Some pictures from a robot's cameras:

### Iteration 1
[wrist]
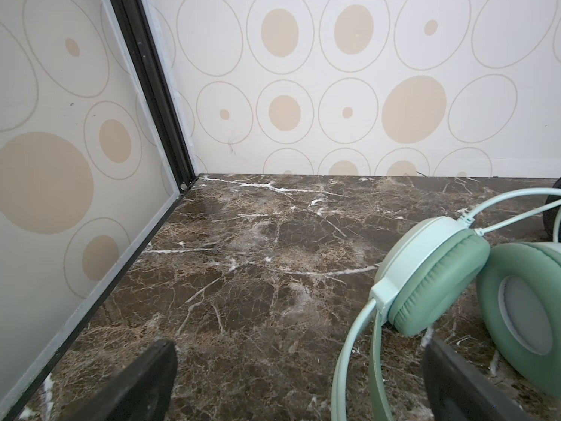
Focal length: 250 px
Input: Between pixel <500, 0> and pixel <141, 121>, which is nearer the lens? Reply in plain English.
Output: Going with pixel <500, 0>.
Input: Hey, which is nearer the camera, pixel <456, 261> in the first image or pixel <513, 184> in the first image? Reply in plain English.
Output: Looks like pixel <456, 261> in the first image.
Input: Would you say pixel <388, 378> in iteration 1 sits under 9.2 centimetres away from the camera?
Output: no

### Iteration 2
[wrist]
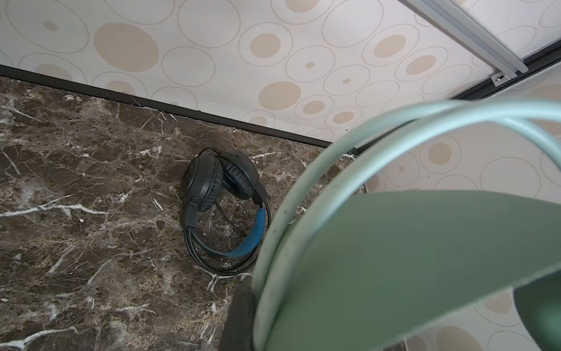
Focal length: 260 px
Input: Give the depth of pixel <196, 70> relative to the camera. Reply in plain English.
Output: 50.2 centimetres, roughly.
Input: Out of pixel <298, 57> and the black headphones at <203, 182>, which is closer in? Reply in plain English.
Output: Going with the black headphones at <203, 182>.

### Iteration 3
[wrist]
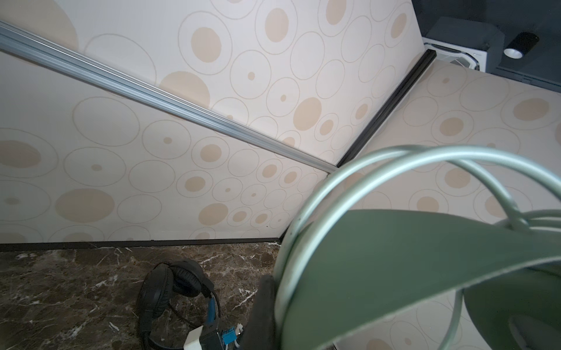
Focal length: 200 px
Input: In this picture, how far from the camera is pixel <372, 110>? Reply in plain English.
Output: Close to 75.6 centimetres.
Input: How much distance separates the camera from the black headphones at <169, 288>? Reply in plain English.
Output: Estimated at 45.0 centimetres.
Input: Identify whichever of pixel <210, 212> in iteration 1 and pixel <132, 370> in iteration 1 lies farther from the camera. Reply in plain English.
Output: Pixel <210, 212> in iteration 1.
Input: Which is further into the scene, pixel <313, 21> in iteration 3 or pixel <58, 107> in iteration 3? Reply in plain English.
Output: Probably pixel <313, 21> in iteration 3.

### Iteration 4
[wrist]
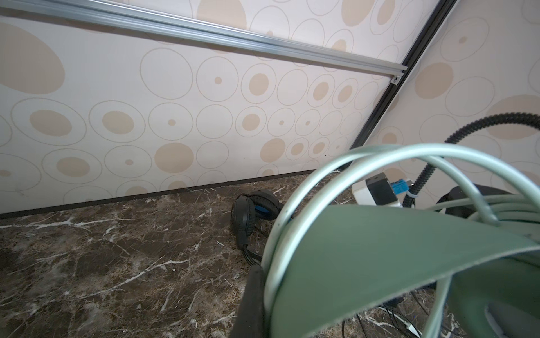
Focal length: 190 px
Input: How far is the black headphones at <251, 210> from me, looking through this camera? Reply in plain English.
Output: 49.2 centimetres from the camera.
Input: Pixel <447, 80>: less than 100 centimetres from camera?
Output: yes
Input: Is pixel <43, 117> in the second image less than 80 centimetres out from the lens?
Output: yes
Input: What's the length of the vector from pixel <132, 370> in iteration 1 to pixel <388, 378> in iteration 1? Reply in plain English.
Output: Best guess: 20.4 centimetres.

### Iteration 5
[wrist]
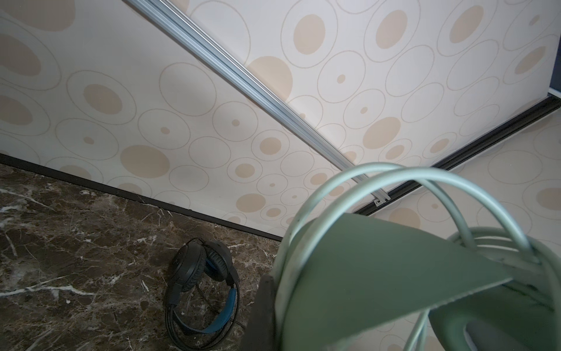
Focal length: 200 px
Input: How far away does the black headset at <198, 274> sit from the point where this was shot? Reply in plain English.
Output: Maybe 44.2 centimetres.
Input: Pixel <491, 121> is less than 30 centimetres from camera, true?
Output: no
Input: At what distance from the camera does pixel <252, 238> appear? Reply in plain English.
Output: Its depth is about 74.1 centimetres.
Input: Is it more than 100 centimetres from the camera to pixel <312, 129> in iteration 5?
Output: no
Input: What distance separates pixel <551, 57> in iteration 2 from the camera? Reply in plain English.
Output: 57.9 centimetres.
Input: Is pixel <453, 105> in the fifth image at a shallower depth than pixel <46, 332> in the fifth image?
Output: no
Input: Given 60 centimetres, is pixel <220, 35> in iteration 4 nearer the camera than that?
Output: yes
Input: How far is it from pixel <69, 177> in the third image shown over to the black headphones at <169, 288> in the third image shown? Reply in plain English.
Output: About 31.7 centimetres, straight-line.
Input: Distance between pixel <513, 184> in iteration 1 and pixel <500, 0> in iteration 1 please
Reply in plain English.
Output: approx 25.4 centimetres
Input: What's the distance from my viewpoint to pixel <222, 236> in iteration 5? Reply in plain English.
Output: About 64.7 centimetres.
